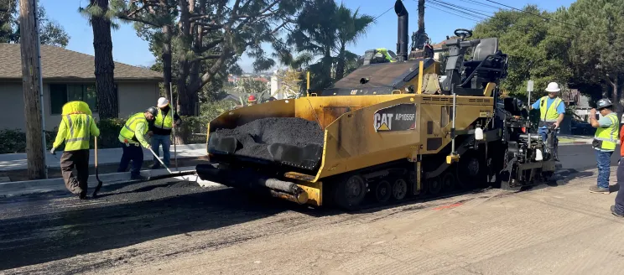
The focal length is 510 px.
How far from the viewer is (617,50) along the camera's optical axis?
85.4 ft

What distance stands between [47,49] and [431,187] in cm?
1805

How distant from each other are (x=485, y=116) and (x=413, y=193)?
190 cm

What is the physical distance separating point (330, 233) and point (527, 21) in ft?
79.0

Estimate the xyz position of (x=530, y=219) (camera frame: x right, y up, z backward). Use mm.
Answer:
(2731, -1022, -6414)

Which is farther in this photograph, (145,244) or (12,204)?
(12,204)

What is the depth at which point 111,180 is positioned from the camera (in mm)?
9234

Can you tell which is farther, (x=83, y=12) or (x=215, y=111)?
(x=215, y=111)

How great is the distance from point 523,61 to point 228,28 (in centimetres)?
1531

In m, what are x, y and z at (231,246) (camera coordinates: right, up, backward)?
(-0.82, -1.10, -5.20)

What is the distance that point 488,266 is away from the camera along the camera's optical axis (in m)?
4.66

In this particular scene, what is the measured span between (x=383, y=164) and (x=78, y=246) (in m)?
3.85

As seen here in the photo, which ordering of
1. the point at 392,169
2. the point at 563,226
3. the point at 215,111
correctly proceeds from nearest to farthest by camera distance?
the point at 563,226 → the point at 392,169 → the point at 215,111

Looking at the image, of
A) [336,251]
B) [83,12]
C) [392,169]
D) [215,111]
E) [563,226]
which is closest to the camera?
[336,251]

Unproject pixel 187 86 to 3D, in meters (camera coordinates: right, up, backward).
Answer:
(-4.20, 1.71, -17.31)

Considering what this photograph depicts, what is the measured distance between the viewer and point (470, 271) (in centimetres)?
453

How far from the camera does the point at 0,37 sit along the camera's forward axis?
26.3 meters

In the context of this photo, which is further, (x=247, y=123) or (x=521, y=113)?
(x=521, y=113)

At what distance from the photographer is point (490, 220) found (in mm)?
6332

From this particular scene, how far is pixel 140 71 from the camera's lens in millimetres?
19984

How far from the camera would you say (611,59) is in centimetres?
2616

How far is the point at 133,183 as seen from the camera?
873cm

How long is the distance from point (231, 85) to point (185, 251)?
25976 mm
